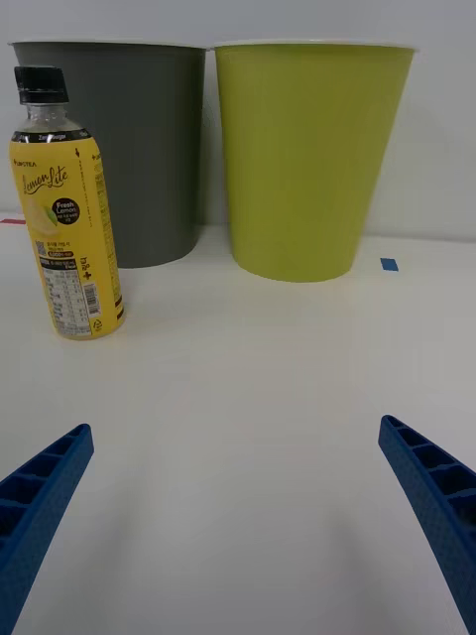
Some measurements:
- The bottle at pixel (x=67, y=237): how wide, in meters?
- Around 0.063 m, I'd say.
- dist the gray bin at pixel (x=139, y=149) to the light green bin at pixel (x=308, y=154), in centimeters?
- About 17.2 cm apart.
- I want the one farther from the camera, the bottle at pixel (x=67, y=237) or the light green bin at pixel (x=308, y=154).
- It would be the light green bin.
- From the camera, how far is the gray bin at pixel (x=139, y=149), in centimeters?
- Estimated at 39.8 cm.
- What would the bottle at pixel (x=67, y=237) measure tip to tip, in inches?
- 8.1 in or so.
